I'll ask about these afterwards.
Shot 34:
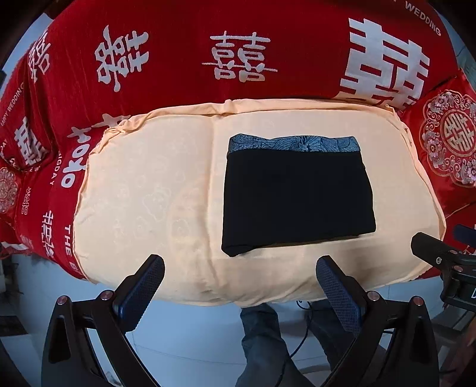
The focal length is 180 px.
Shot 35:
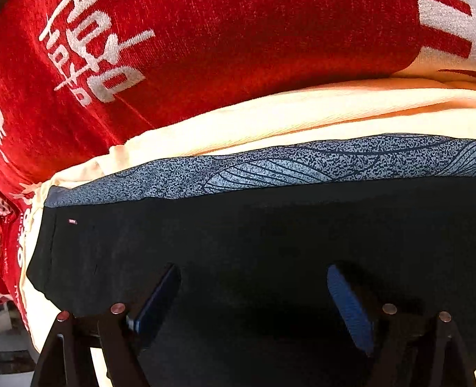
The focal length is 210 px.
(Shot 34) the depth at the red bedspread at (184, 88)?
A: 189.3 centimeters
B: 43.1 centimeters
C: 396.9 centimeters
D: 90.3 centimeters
B

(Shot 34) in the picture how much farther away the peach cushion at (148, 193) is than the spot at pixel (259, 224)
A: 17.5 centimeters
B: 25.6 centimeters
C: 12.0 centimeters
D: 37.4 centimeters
C

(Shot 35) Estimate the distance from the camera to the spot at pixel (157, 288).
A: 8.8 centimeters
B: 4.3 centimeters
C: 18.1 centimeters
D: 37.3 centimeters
A

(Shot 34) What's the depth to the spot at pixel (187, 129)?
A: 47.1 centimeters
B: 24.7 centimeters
A

